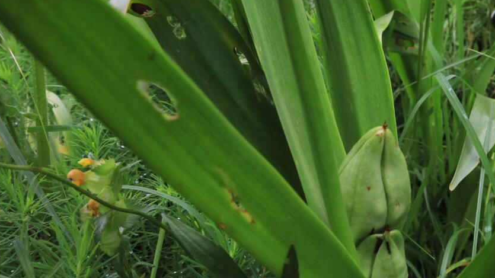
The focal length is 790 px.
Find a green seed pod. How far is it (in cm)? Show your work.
Location: (365, 185)
Opposite edges: (362, 239), (367, 130)
Apparent size = sqrt((367 - 362)^2 + (239 - 130)^2) = 109 px
True size: about 4.0 cm
Distance from the camera = focal length * true size / apparent size = 790 * 4.0 / 109 = 29.0 cm
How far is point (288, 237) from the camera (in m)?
0.251
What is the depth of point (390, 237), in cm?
29.9
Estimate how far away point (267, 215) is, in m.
0.246
